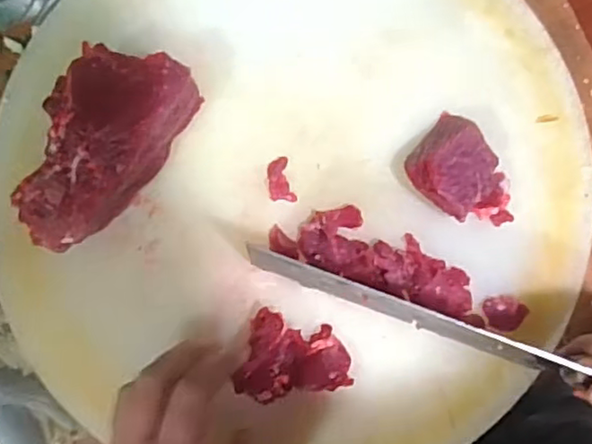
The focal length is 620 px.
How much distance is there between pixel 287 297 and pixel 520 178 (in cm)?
18.5

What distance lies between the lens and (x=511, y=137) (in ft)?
1.410

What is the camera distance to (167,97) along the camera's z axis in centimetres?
39.2

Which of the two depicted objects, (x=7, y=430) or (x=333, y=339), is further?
(x=7, y=430)

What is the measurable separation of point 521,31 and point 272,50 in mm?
186

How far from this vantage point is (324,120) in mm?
443

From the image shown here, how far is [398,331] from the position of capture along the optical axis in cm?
43.8

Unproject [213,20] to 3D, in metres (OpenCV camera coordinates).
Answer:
(-0.059, -0.146, 0.443)

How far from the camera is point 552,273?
43.4 centimetres

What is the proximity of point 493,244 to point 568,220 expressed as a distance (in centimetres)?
5.9

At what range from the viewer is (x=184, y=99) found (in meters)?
0.407

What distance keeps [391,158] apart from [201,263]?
0.494ft

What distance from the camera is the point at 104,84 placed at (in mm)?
394

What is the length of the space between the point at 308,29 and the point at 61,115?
6.80 inches

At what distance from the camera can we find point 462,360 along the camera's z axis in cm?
43.4

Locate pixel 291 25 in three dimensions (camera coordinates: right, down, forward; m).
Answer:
(-0.003, -0.143, 0.440)

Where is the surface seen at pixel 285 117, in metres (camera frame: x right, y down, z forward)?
(-0.007, -0.076, 0.444)

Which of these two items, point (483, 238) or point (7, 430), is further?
point (7, 430)

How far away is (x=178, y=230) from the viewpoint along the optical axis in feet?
1.459

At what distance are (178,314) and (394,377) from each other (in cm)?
15.3
